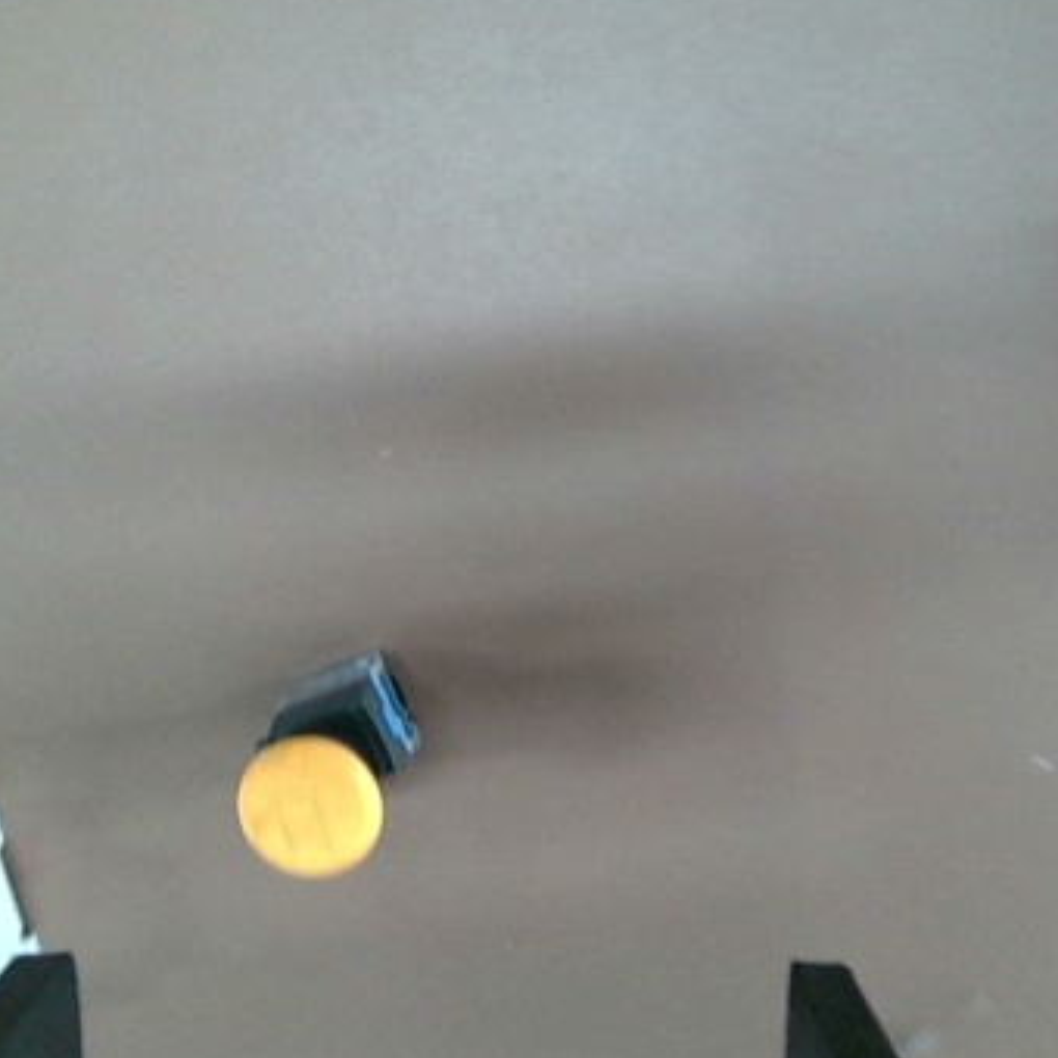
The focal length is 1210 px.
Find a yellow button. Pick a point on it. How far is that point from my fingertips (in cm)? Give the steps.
Where the fingertips would meet: at (445, 994), depth ≈ 16.4 cm
Yellow button: at (312, 807), depth ≈ 31.8 cm
Ahead = object depth − fingertip depth = 31.8 − 16.4 = 15.4 cm
Right of the fingertips ≈ -4.5 cm
Down from the fingertips ≈ 0.7 cm
Straight-line distance = √(ahead² + right² + down²) = √(15.4² + (-4.5)² + 0.7²) = 16.1 cm
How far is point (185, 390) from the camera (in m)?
0.371
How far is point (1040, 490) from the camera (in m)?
0.373
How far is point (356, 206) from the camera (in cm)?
35.8
